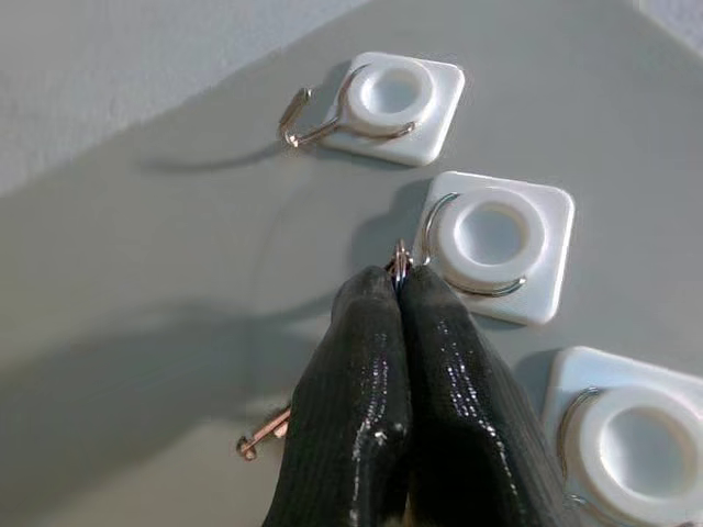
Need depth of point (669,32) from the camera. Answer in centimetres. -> 15.2 cm
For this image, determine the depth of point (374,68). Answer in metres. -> 0.158 m
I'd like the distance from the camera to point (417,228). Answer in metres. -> 0.140 m
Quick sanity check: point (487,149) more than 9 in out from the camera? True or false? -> false
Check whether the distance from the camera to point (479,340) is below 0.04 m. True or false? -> false
